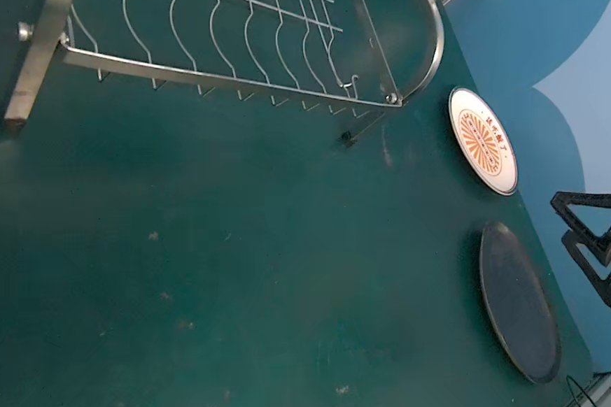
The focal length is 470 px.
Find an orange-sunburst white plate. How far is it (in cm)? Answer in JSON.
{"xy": [481, 136], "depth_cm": 73.3}
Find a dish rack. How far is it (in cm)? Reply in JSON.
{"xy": [215, 2], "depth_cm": 44.1}
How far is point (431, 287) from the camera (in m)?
0.507
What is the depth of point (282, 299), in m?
0.367
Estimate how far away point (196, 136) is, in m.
0.370
